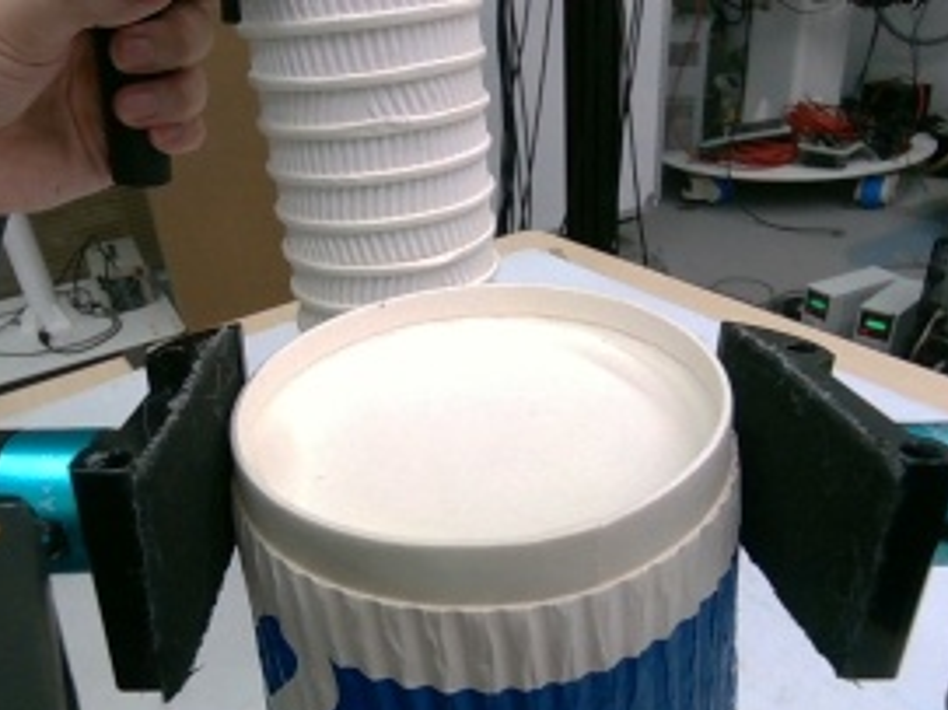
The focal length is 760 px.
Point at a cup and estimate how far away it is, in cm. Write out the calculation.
Location: (487, 466)
Edge pixels: (243, 561), (732, 561)
Size in pixels = 732 - 243 = 489 px
True size ≈ 5.6 cm
Depth = focal length * true size / size in pixels = 760 * 5.6 / 489 = 8.7 cm
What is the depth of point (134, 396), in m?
0.56
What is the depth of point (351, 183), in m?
0.23
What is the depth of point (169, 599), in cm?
8.1
